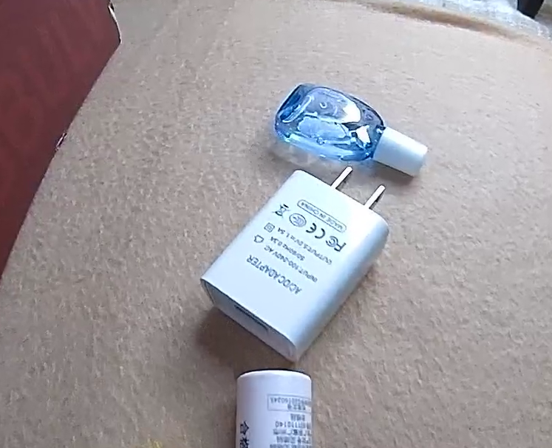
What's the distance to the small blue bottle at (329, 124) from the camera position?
16.7 centimeters.
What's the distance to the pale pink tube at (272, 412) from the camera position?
10.4 centimeters.
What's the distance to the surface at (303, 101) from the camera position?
17.2 centimeters.
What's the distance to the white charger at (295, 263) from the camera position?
12.6 centimeters.
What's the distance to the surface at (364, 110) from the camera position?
17.1 centimeters.
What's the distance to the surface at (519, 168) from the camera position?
17.2 centimeters.
